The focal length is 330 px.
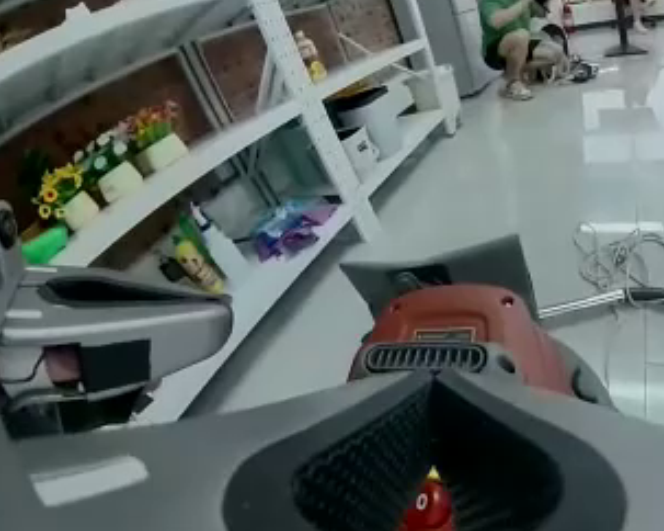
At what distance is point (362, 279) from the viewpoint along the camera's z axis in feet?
1.640

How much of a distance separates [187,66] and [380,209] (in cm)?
103.3

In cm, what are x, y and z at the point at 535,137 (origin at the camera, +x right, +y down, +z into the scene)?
(95.1, -61.9, 130.1)

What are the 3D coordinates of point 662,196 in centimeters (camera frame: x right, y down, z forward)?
(98.9, -19.3, 66.2)

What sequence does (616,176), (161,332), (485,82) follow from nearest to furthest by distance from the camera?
(161,332)
(616,176)
(485,82)

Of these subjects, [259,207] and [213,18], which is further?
[259,207]

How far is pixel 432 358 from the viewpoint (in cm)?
24.3

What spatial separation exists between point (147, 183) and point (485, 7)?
7.087 feet

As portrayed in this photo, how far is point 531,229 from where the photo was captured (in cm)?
88.8

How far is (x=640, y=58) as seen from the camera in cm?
152.4

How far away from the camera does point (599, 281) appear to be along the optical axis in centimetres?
63.0

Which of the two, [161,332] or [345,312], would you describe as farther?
[345,312]

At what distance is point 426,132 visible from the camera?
1550 mm

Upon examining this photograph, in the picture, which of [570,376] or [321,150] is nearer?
[570,376]

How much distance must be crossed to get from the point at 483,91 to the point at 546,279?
2.215 metres

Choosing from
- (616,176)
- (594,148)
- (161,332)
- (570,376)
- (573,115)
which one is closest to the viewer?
(161,332)

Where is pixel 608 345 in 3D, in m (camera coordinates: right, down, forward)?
(0.552, 0.188, 0.525)

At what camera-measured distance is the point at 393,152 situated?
1.385 meters

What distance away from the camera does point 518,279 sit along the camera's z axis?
1.256 ft

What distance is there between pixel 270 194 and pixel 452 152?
945mm

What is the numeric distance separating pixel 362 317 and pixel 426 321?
0.679 metres

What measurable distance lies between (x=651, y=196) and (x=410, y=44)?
131.2 centimetres

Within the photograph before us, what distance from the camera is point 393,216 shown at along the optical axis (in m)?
1.345
